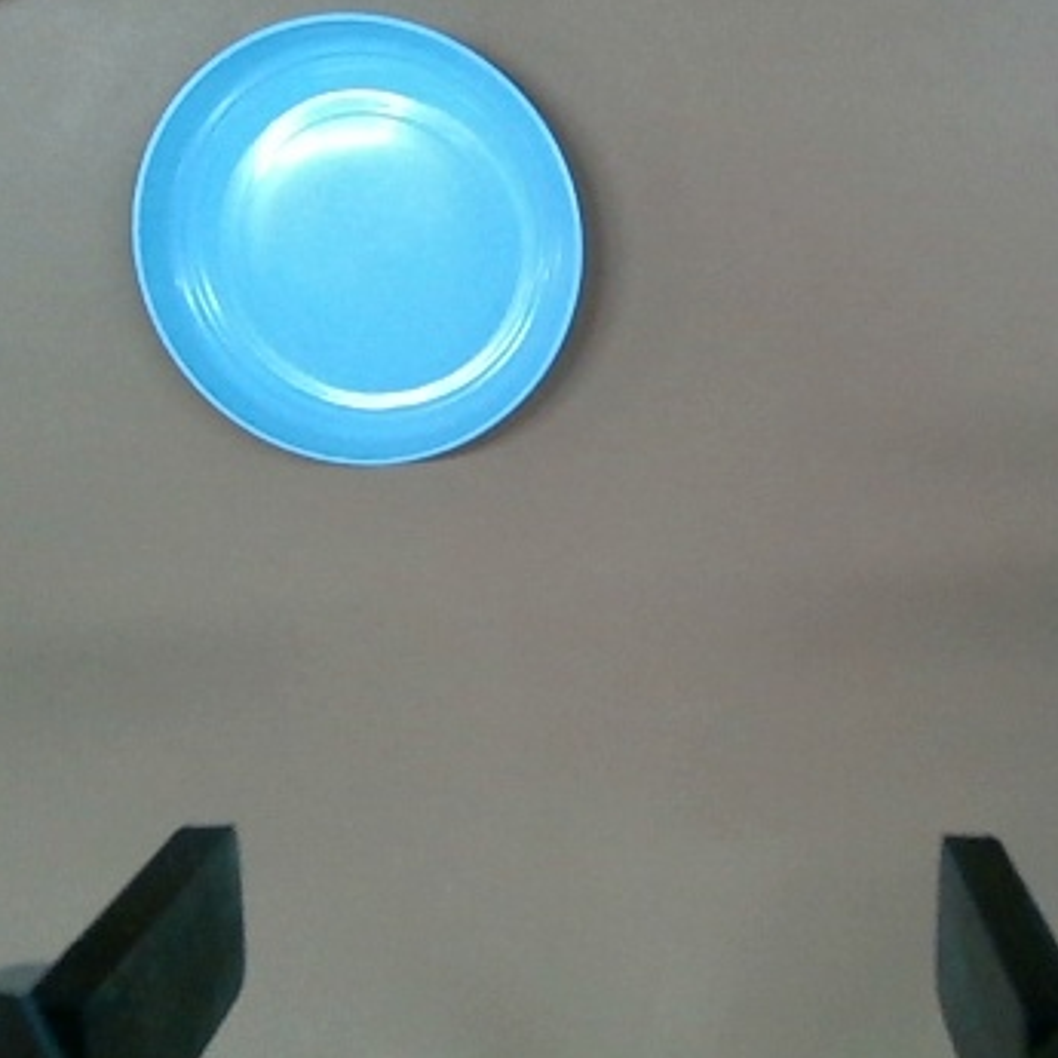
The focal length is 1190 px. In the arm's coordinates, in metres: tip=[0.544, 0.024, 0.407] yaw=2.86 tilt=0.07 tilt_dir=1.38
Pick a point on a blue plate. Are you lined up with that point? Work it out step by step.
Blue plate: pixel (354, 203)
Spot straight below the gripper: (642, 403)
Error right in the picture ≈ -0.128 m
Error up in the picture ≈ 0.095 m
Picture right, in the arm's axes = (cos(yaw), sin(yaw)) = (cos(2.86), sin(2.86)) = (-0.961, 0.278)
Picture up, in the arm's axes = (-sin(yaw), cos(yaw)) = (-0.278, -0.961)
Move = error right × picture right + error up × picture up = -0.128 × (-0.961, 0.278) + 0.095 × (-0.278, -0.961) = (0.097, -0.127) m
Goal = tip + move = (0.544, 0.024) + (0.097, -0.127) = (0.641, -0.103) m
Length of the move = √(0.097² + (-0.127)²) = 0.160 m
Lined up (within 0.02 m)? 0.160 ≥ 0.02, so no
